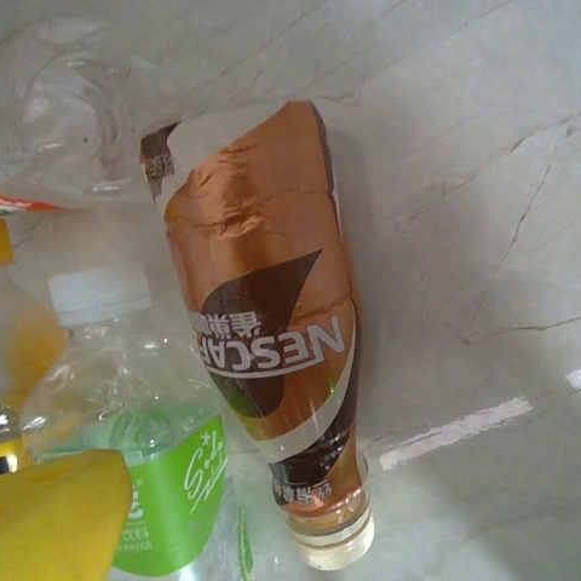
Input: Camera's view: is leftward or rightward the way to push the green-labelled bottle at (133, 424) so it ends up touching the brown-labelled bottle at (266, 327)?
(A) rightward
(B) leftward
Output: (A) rightward
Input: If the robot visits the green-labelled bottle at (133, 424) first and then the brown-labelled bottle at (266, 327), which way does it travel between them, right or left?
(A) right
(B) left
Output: (A) right
